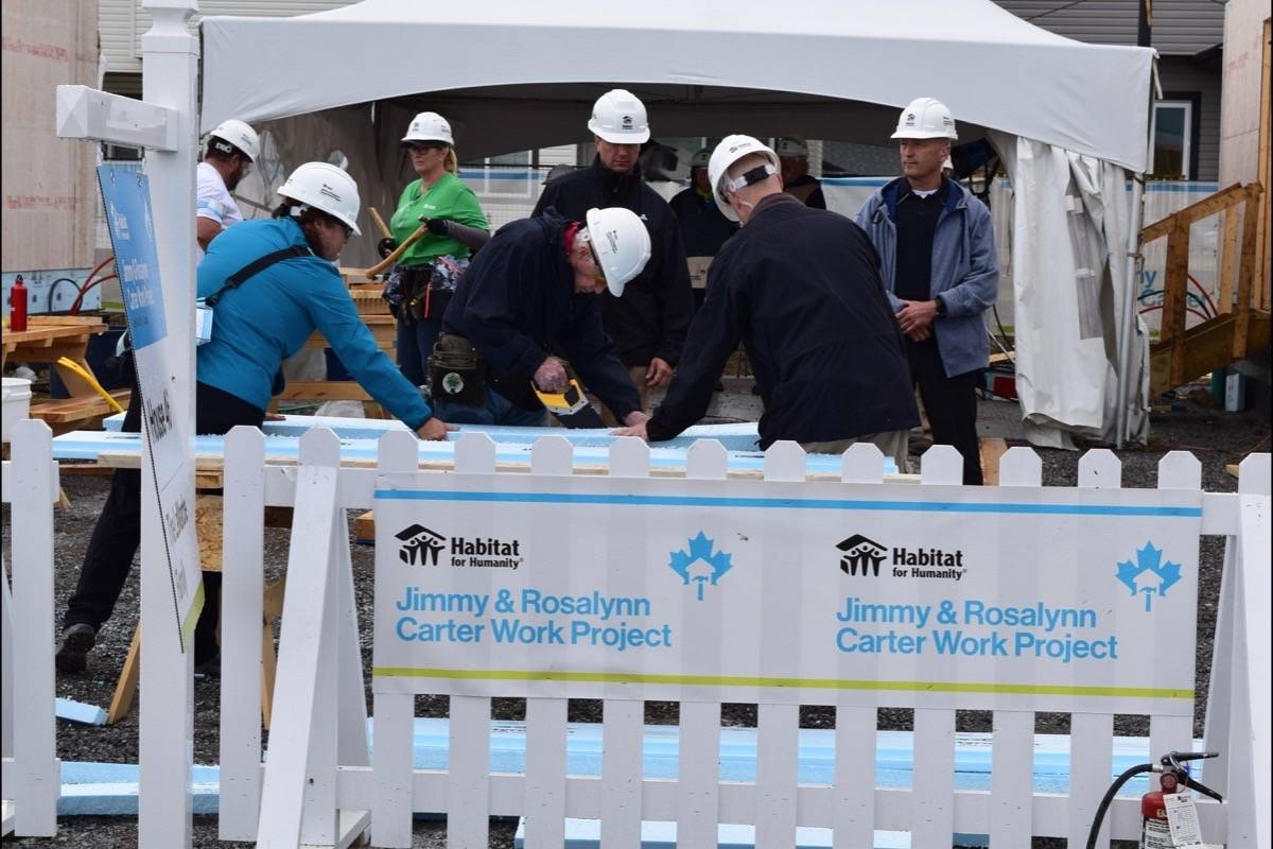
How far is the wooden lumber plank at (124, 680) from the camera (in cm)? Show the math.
Opposite edges: (140, 627), (108, 724)
Actual size ≈ 31.4 cm
Apparent size = √((140 - 108)² + (724 - 627)²) = 102 px
Focal length ≈ 1670 px
Distance from the camera = focal length · actual size / apparent size = 1670 · 31.4 / 102 = 514.1 cm
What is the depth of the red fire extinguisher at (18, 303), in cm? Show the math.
Opposite edges: (18, 275), (18, 332)
Actual size ≈ 34.4 cm
Apparent size = 332 - 275 = 57 px
Distance from the camera = focal length · actual size / apparent size = 1670 · 34.4 / 57 = 1007.9 cm
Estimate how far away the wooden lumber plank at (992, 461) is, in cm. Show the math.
Opposite edges: (994, 437), (994, 485)
Actual size ≈ 22.4 cm
Apparent size = 485 - 437 = 48 px
Distance from the camera = focal length · actual size / apparent size = 1670 · 22.4 / 48 = 779.3 cm
